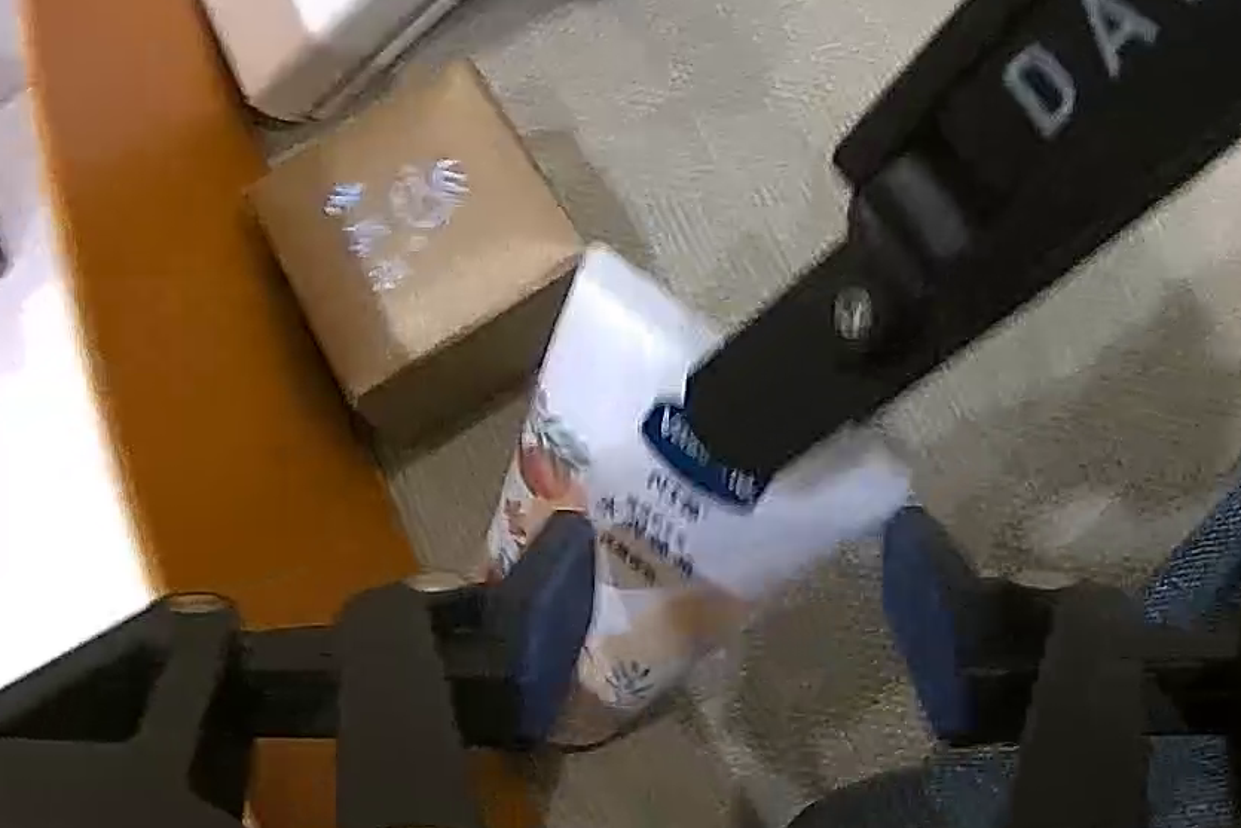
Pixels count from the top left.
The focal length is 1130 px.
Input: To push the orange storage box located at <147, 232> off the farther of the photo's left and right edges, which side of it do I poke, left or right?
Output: Left.
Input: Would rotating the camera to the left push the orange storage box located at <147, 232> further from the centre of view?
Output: No.
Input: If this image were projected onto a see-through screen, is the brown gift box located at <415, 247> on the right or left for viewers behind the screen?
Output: Right.
